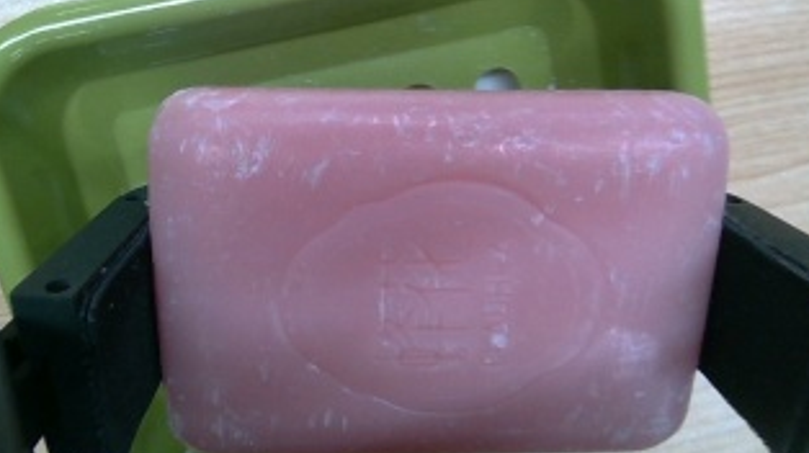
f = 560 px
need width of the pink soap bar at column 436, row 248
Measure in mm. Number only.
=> 47
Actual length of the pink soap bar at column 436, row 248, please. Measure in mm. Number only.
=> 72
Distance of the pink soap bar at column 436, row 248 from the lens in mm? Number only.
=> 68
